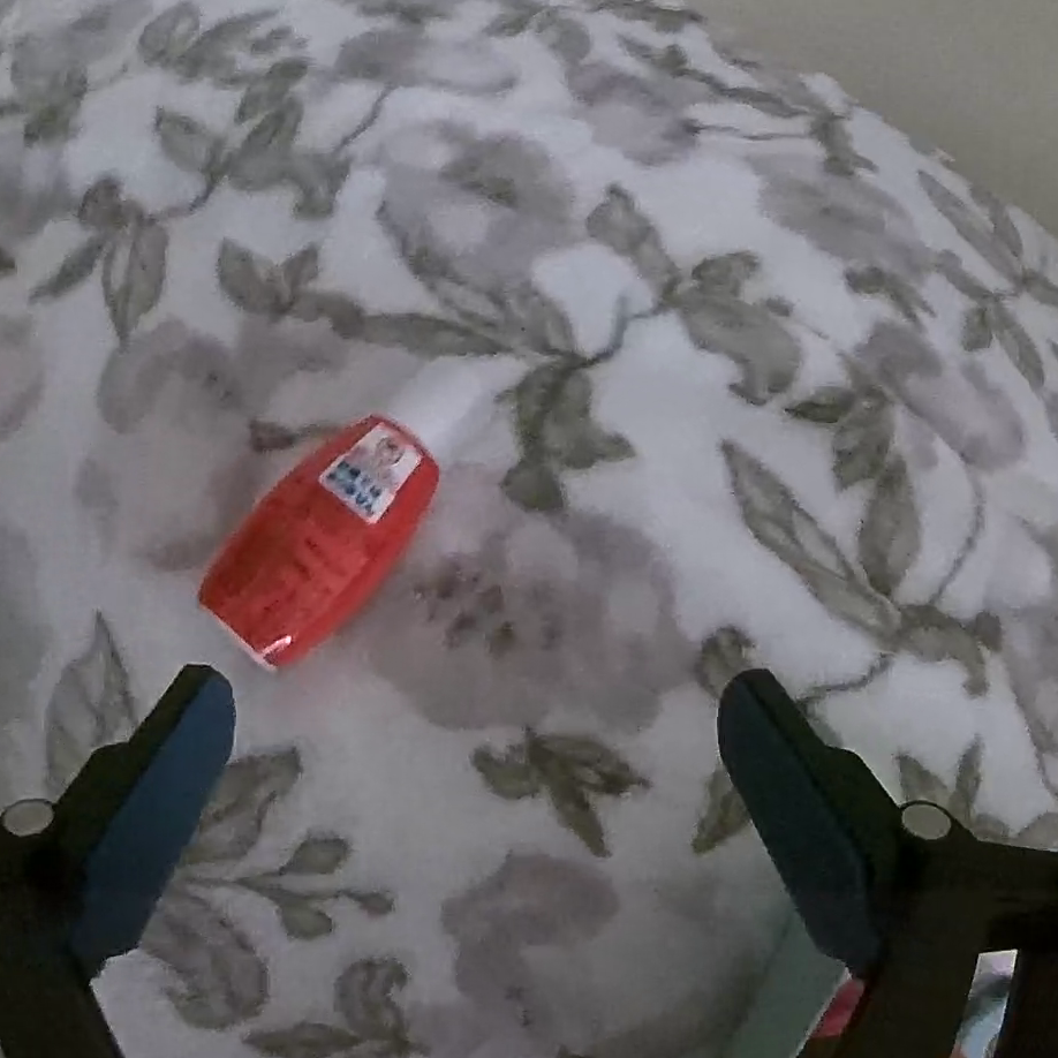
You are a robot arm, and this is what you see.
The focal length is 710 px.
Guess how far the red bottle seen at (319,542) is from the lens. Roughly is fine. around 0.13 m
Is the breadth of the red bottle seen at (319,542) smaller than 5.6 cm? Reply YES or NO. YES
